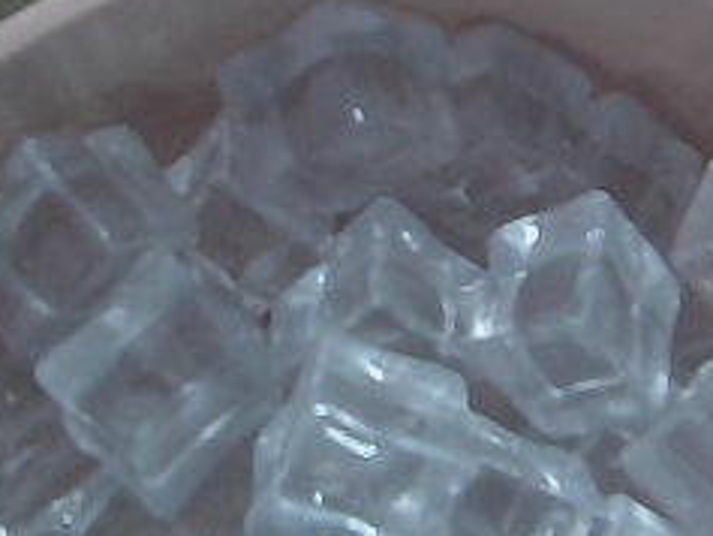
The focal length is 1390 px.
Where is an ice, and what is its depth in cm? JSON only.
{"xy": [157, 383], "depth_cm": 18.4}
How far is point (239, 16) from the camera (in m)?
0.170
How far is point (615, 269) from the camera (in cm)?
18.9
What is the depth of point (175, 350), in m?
0.185
